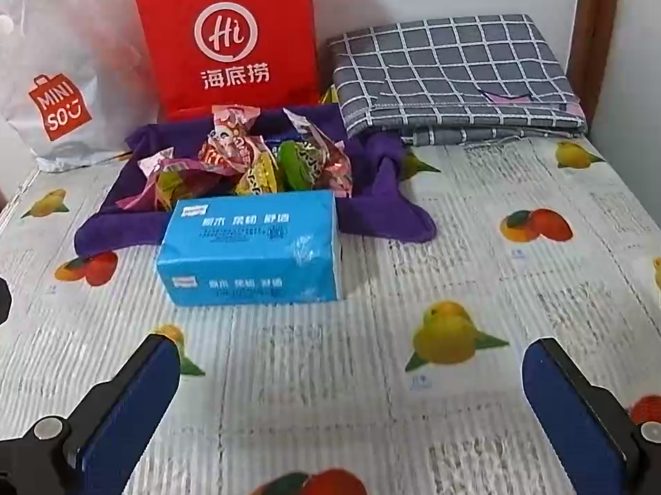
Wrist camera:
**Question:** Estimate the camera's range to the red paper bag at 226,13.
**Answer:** 483 millimetres

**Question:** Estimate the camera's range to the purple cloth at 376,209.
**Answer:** 417 millimetres

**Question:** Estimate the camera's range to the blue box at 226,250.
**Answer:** 342 millimetres

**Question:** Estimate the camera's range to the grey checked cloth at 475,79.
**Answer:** 582 millimetres

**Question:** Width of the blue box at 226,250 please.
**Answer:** 98 millimetres

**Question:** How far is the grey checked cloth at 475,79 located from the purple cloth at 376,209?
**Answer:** 301 millimetres

